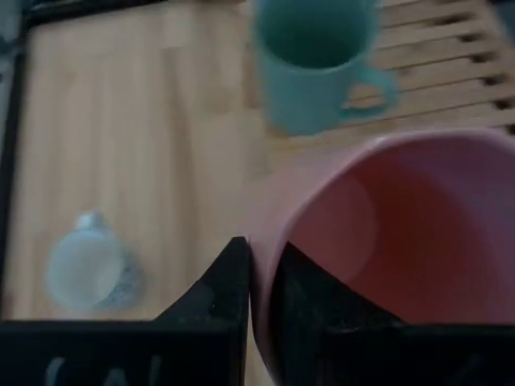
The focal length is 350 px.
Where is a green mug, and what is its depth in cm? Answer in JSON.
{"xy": [315, 33], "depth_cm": 29.2}
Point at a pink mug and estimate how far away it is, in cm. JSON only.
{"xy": [427, 213], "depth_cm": 14.3}
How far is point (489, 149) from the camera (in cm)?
9.6
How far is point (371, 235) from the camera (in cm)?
17.4
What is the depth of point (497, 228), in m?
0.115
